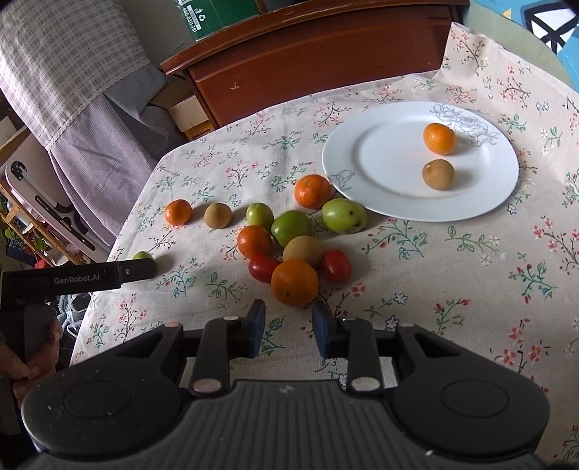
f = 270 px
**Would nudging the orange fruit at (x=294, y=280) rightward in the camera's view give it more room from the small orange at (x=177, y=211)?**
yes

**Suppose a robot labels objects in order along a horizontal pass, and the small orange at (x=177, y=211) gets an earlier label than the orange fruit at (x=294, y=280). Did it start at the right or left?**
left

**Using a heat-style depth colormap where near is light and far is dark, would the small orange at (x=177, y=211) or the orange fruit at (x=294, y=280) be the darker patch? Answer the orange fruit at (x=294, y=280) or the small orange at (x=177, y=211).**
the small orange

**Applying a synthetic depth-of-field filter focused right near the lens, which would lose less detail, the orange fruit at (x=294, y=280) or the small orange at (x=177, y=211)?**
the orange fruit

